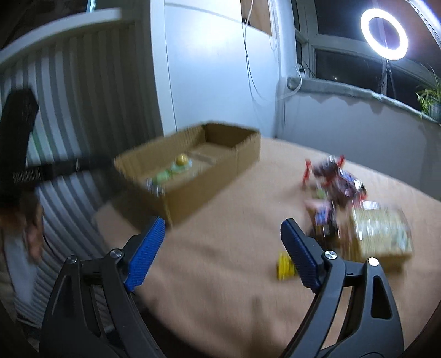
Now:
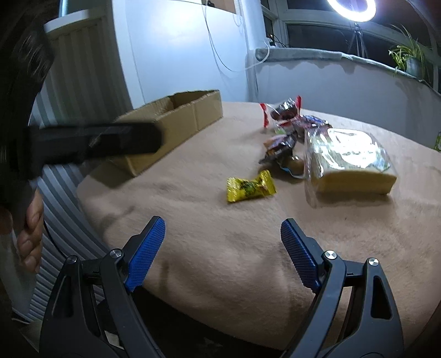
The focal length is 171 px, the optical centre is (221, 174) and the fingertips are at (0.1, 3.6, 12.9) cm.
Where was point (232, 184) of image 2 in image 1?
[282, 262]
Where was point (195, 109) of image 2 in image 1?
[238, 157]
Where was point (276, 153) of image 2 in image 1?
[323, 232]
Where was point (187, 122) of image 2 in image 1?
[228, 170]
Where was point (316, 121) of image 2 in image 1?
[354, 185]
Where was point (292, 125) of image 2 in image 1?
[332, 187]
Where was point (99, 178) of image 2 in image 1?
[124, 212]
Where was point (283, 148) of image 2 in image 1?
[330, 227]
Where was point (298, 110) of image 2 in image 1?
[338, 168]
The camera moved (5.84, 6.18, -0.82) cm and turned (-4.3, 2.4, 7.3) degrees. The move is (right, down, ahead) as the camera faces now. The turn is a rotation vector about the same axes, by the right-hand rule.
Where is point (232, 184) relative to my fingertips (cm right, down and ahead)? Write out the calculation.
In image 1: (282, 262)
Lens distortion: too large to triangulate
Depth by eye ≈ 17.2 cm
Right of the camera = (x - centre x) · depth / focal length = (232 - 221) · 17.2 / 171 = 1.1 cm
Down from the camera = (y - centre y) · depth / focal length = (184 - 174) · 17.2 / 171 = 1.0 cm
From the fingertips = (right, down, depth) - fingertips = (1.1, 1.0, 17.2) - (0.1, 3.6, 12.9) = (1.0, -2.6, 4.3) cm
Would the fingertips close on that exact spot? no
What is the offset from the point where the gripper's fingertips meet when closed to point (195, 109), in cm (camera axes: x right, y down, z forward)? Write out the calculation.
In image 1: (238, 157)
Lens distortion: small
Corrected for the turn = (238, 157) rotated by (4.3, -2.4, -7.3) degrees = (228, 142)
Disparity in x = 228 - 195 = 33 px
Pixels from centre = 228 - 221 = 7 px
Depth = (focal length · move right - pixels from centre · move ahead) / disparity = (171 · 5.84 - 7 · (-0.82)) / 33 = (998.64 - (-5.74)) / 33 = 1004.38 / 33 = 30.4 cm
Right of the camera ≈ -4.9 cm
Down from the camera ≈ -12.3 cm
From the fingertips = (right, down, depth) - fingertips = (-4.9, -12.3, 30.4) - (0.1, 3.6, 12.9) = (-5.0, -15.9, 17.5) cm
Would the fingertips close on that exact spot? no
